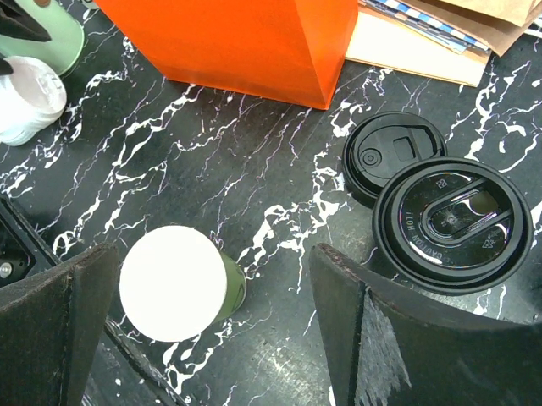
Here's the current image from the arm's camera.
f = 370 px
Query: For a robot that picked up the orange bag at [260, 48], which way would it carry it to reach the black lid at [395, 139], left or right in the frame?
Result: right
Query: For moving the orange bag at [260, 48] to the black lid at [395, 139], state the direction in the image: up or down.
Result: down
